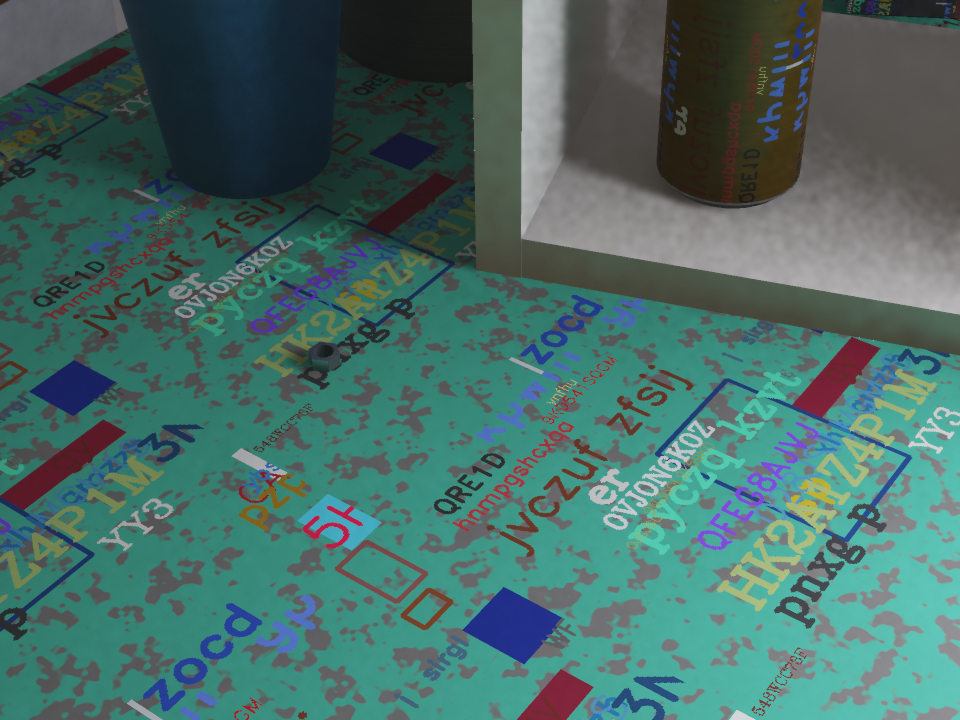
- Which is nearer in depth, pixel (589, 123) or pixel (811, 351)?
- pixel (811, 351)
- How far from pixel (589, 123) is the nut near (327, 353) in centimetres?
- 15.5 cm
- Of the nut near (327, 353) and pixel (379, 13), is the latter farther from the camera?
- yep
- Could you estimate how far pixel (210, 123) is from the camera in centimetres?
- 60.5 cm
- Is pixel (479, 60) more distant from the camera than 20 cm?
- yep
